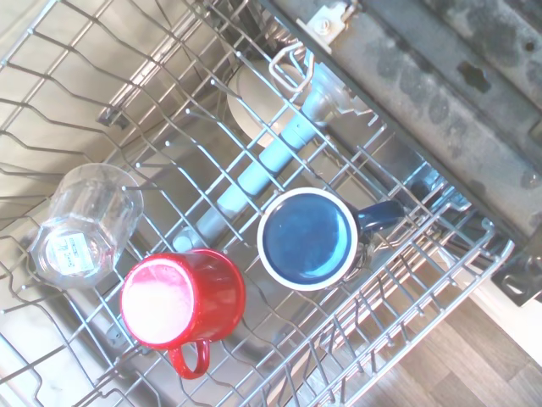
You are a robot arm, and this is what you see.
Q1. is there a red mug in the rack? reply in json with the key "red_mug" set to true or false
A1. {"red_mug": true}

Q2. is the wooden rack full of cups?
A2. no, the rack is metal wire

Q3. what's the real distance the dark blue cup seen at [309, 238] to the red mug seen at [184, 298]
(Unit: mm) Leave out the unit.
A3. 114

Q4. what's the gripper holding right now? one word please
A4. nothing

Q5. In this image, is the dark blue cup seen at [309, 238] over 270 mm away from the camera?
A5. yes

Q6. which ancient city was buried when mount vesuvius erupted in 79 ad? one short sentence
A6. pompeii was buried by the eruption, along with nearby herculaneum.

